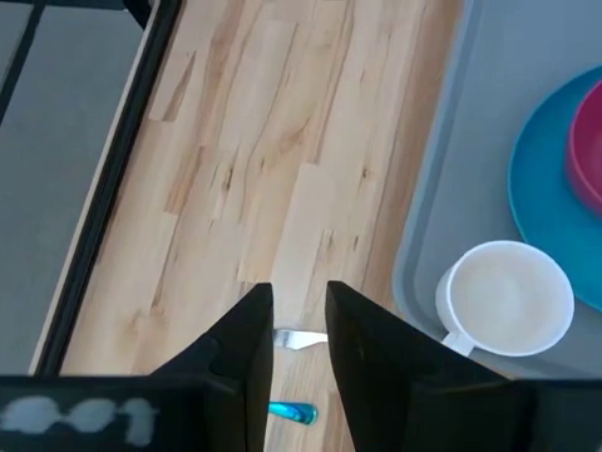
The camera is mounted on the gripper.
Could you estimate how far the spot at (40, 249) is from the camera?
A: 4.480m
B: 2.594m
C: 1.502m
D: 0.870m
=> C
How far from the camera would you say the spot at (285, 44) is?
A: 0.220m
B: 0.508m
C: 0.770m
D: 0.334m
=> B
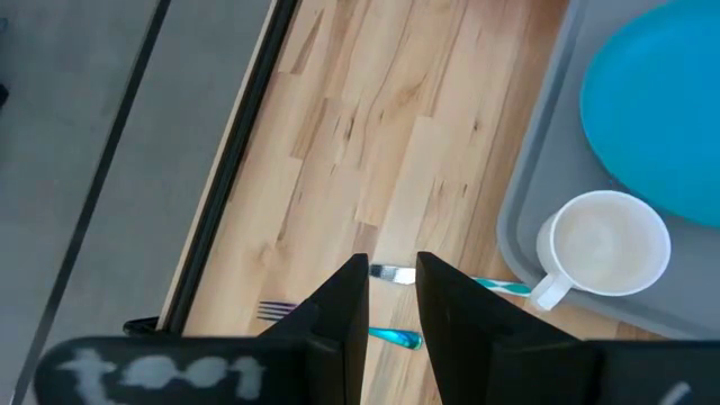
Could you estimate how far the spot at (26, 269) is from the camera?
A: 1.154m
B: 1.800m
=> B
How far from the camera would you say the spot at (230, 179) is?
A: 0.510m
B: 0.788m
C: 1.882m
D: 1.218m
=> A
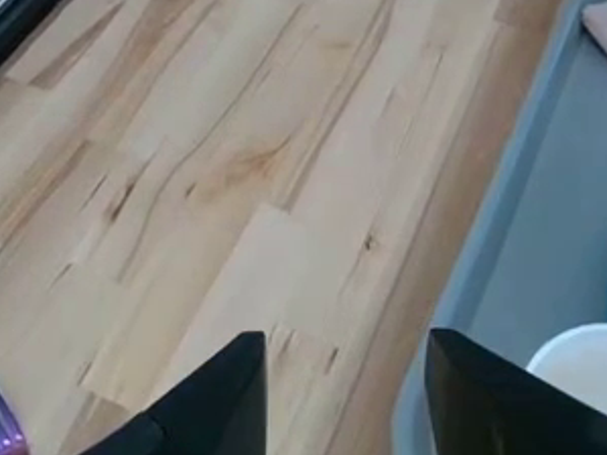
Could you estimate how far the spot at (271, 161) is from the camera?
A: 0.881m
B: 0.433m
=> B
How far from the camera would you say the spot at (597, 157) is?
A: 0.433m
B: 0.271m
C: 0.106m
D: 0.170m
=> A
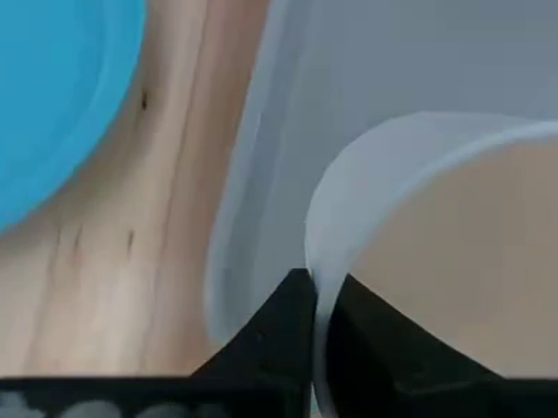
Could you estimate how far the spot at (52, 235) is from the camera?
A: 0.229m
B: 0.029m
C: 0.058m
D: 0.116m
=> A
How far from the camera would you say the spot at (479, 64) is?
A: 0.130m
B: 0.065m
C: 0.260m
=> C
